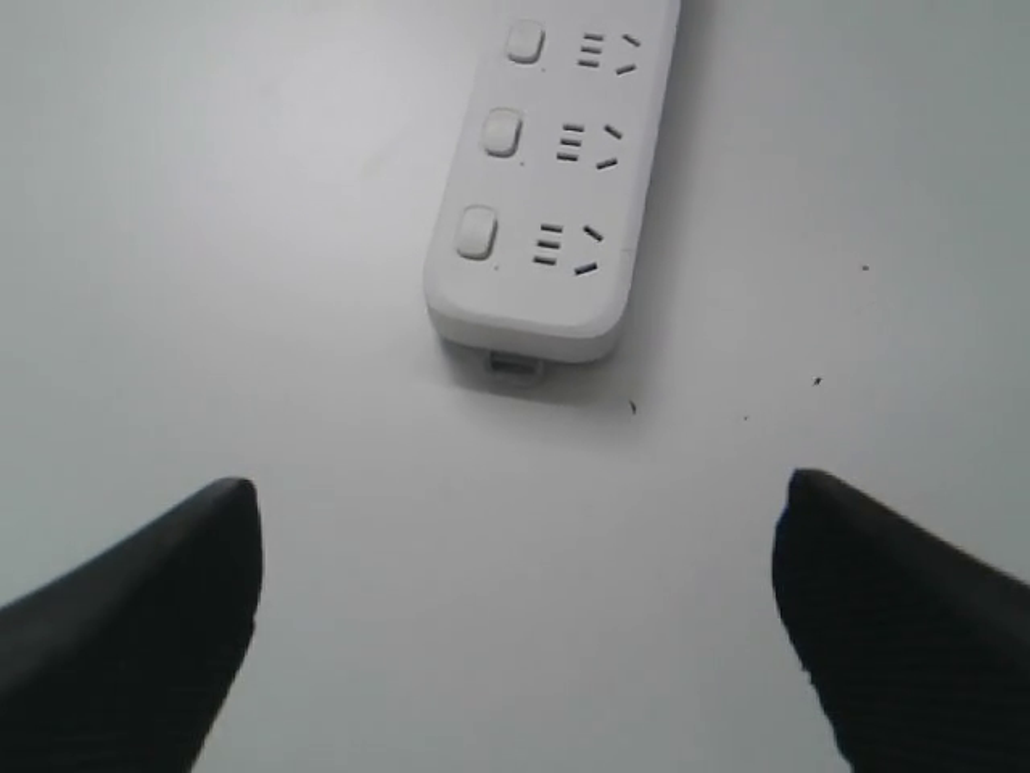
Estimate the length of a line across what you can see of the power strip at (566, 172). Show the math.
Physical size: about 7.0 cm
Edges: (457, 153), (647, 187)
Size in the image = sqrt((647 - 457)^2 + (187 - 153)^2) = 193 px
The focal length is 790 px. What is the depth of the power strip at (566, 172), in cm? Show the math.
Depth = focal length * physical size / size in the image = 790 * 7.0 / 193 = 28.7 cm
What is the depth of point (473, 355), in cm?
28.9
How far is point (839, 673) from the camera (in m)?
0.102
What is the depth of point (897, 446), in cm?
27.0
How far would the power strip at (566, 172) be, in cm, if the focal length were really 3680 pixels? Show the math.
Depth = focal length * physical size / size in the image = 3680 * 7.0 / 193 = 133.5 cm
